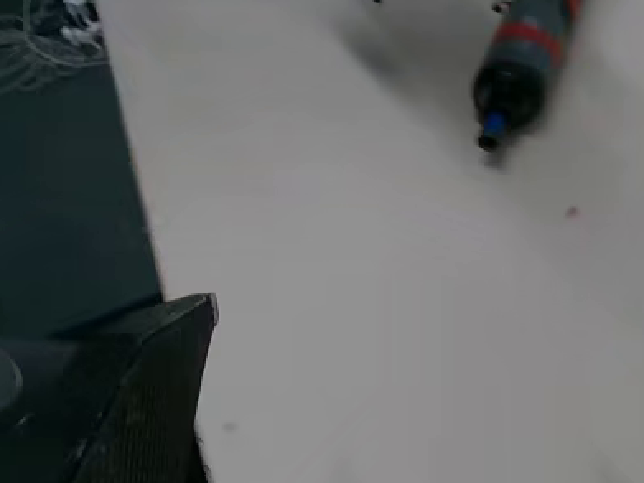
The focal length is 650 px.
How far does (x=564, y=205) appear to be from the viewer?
252 millimetres

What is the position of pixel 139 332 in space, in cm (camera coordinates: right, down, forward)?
(-2.2, 1.1, 8.0)

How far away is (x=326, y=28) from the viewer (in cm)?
33.6

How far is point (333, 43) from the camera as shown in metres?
0.329

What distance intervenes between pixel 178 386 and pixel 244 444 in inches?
5.26

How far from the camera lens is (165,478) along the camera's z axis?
8.0 centimetres

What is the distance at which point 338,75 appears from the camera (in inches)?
12.39

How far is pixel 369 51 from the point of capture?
1.054 ft

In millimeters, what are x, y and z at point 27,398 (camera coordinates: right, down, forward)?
(-175, 94, 396)

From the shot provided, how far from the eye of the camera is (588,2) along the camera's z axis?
0.324 m

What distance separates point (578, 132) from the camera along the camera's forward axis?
0.899ft

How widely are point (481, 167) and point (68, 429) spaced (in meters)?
0.230

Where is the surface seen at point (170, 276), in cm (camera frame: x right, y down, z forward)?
(-5.9, 1.4, 26.2)

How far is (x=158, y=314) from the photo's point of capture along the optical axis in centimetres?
9.1
